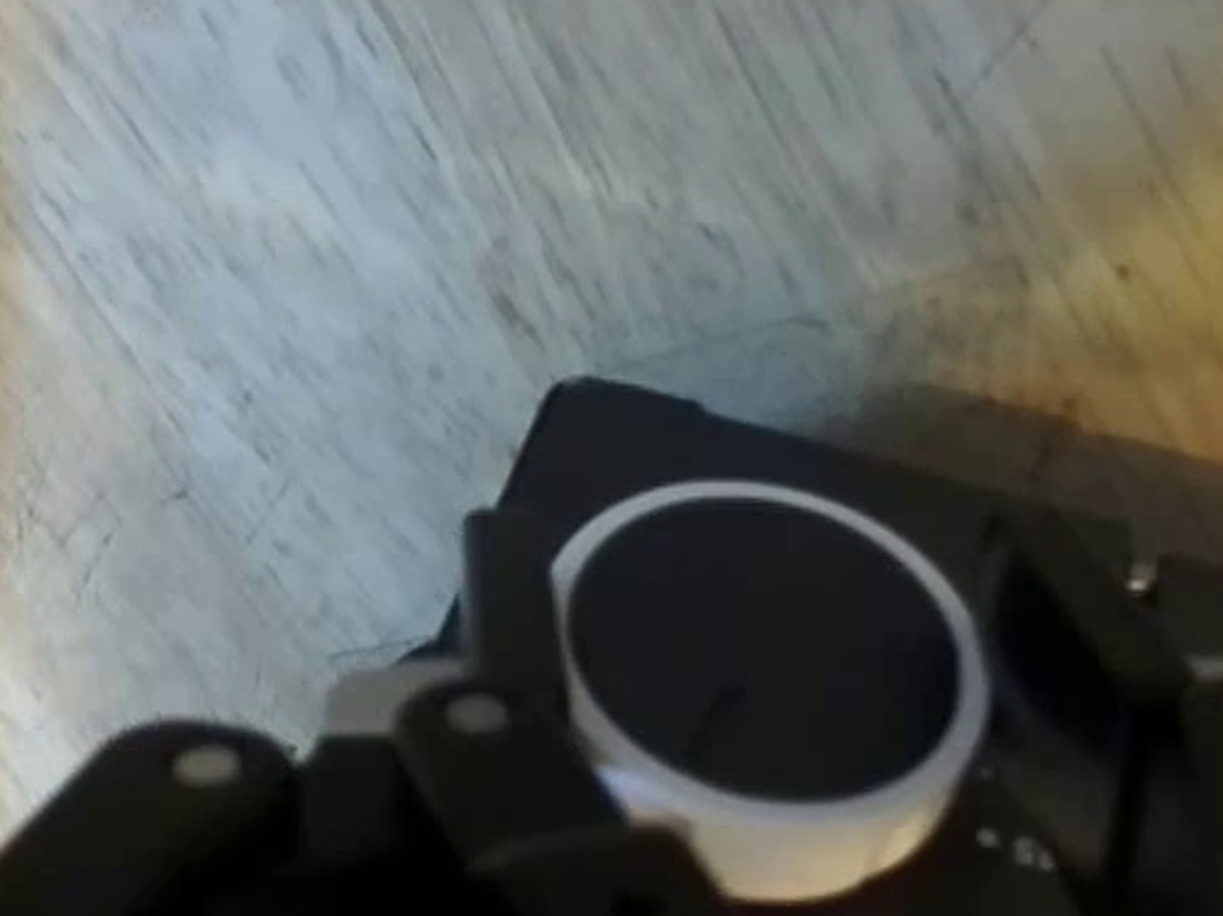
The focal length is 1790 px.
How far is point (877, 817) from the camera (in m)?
0.160
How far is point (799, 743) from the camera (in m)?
0.166
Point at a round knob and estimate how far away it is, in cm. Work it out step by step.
Pixel: (777, 675)
Endpoints: (749, 481), (806, 900)
Span in pixels = √((806 − 749)² + (900 − 481)²) = 423 px
Real span ≈ 4.4 cm
Distance = focal length × real span ÷ span in pixels = 1790 × 4.4 ÷ 423 = 18.6 cm
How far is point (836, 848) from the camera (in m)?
0.161
